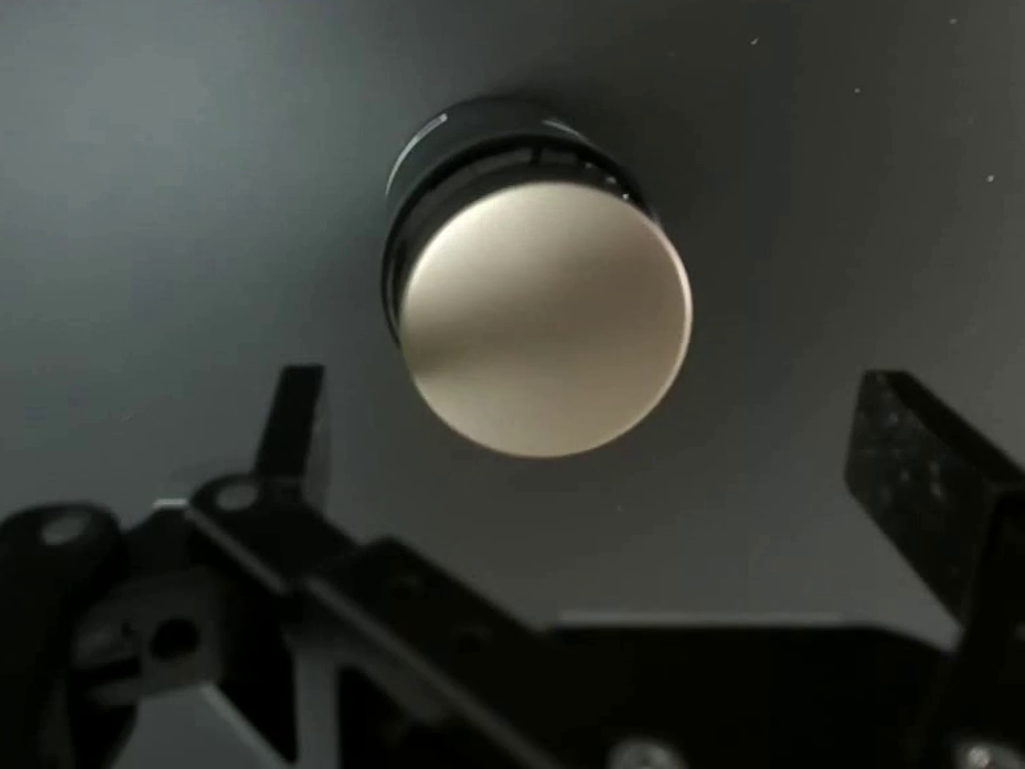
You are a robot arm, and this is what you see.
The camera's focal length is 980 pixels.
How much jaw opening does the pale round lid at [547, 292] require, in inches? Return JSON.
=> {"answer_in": 2.1}
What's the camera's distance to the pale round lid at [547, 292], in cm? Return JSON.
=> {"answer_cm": 17.7}
